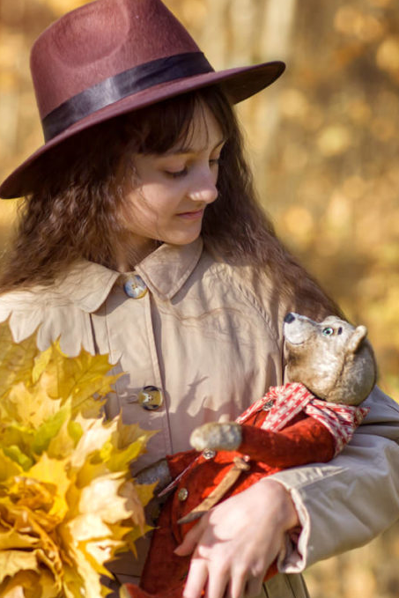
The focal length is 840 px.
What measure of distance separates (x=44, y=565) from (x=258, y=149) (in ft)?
12.7

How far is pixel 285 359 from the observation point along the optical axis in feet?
4.93

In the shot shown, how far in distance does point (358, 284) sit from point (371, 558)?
1486 mm

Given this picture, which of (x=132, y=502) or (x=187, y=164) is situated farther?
(x=187, y=164)

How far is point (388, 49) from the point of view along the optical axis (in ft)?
15.5

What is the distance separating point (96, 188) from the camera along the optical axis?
1.57 metres

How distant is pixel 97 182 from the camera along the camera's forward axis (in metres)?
1.57

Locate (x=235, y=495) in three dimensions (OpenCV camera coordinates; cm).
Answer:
(6, 30, 129)

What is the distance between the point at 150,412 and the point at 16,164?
3543 mm

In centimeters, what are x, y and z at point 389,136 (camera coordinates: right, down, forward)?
(105, -89, 478)

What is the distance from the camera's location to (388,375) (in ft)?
15.2

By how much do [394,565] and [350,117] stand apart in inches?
95.3

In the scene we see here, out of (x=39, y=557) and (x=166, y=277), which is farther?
(x=166, y=277)

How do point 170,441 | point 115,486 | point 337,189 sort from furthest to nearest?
1. point 337,189
2. point 170,441
3. point 115,486

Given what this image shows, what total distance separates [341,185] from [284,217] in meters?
0.36

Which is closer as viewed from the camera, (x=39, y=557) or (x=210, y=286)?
(x=39, y=557)

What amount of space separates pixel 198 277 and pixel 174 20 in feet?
1.53

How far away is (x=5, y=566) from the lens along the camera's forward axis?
3.72 feet

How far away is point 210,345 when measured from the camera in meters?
1.52

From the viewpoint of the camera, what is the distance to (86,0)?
473 centimetres

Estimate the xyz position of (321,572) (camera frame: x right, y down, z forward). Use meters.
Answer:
(0.62, 1.40, 4.28)

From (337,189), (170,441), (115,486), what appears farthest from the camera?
(337,189)

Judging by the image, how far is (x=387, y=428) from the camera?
1.50m
